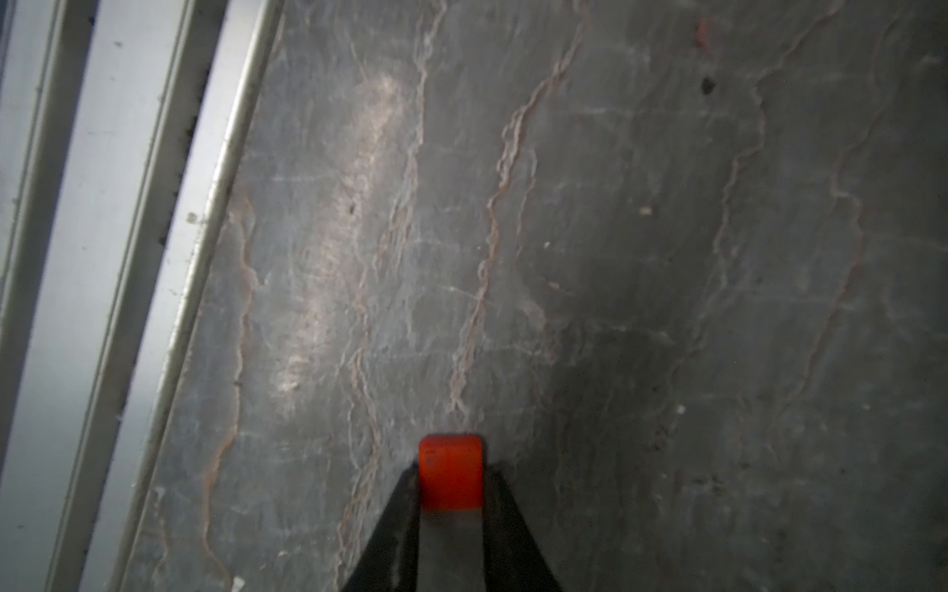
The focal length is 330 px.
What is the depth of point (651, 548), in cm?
9.9
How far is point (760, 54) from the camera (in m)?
0.081
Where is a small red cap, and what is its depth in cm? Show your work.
Position in the image: (449, 455)
Edge pixels: (419, 473), (482, 472)
Span in pixels = √((482 − 419)² + (473 − 472)²) = 63 px
Actual span ≈ 1.7 cm
Depth = focal length × actual span ÷ span in pixels = 330 × 1.7 ÷ 63 = 8.9 cm
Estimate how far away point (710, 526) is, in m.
0.098
